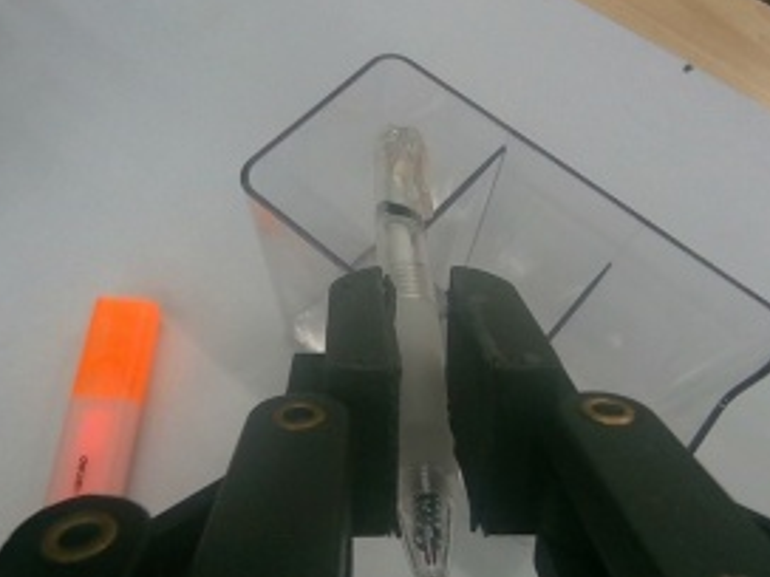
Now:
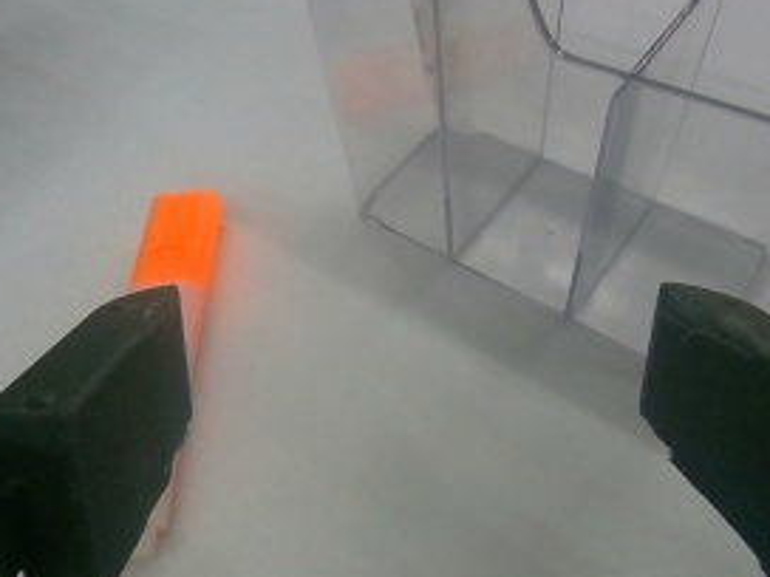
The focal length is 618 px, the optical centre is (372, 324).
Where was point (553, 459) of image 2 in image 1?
out of view
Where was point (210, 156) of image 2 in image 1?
[153, 239]
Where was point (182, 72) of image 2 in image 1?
[130, 127]
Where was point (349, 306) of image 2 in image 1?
hidden
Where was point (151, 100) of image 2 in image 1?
[97, 156]
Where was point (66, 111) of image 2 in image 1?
[8, 152]
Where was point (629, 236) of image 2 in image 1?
hidden
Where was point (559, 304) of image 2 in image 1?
hidden
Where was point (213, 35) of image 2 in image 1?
[165, 85]
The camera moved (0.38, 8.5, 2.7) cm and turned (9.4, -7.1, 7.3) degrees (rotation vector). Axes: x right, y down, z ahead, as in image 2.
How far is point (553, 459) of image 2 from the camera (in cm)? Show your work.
Same point in image 1: out of view, so can't triangulate
Estimated depth ~ 16.3 cm
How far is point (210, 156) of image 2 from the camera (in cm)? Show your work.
Same point in image 1: (153, 239)
Lens distortion: small
Without the rotation = (153, 239) rotated by (-9.4, 7.1, -7.3) degrees = (235, 365)
Disparity in y = 365 - 156 = 209 px
Pixels from centre = 365 - 324 = 41 px
Depth = (focal length * move down - pixels from centre * move ahead) / disparity = (618 * 8.5 - 41 * 2.7) / 209 = (5253 - 110.7) / 209 = 5142.3 / 209 = 24.6 cm
